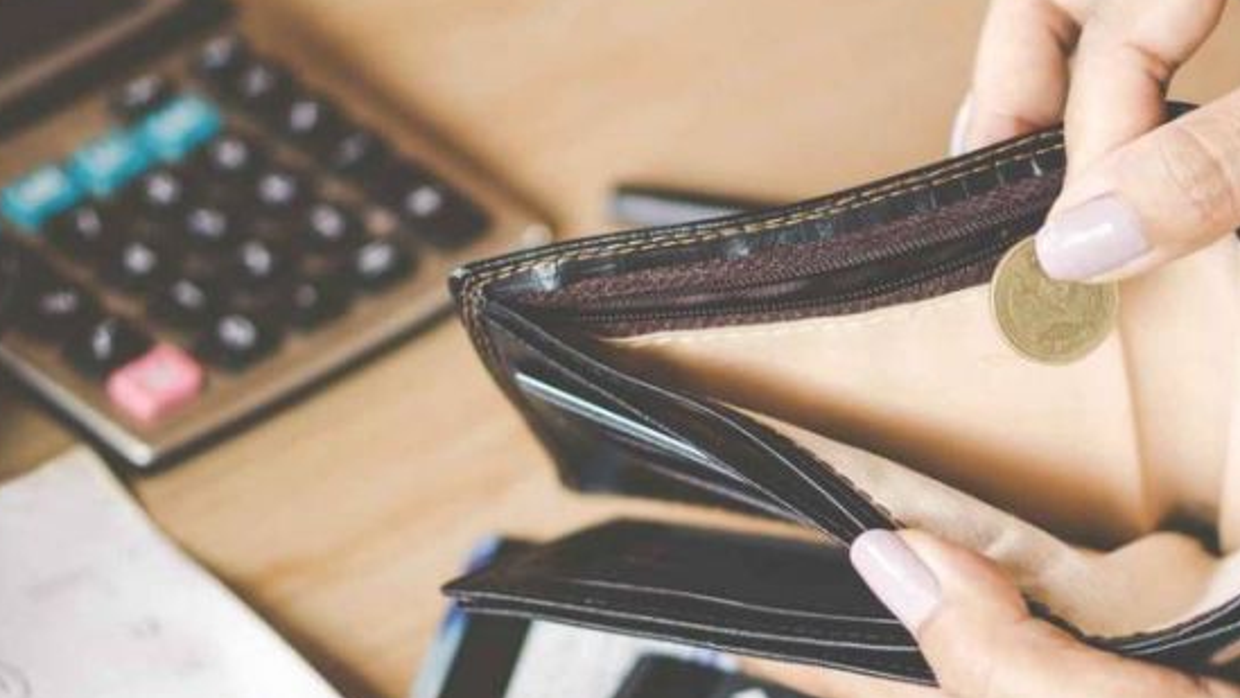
Operator: Sanity check: how long is the gold coin at (1049, 310) really? In meters, please. No need to be exact.
Robot: approx. 0.02 m
Operator: How far into the scene is the gold coin at (1049, 310), counting from the camera? In meters, please. No need to be exact.
Robot: approx. 0.35 m
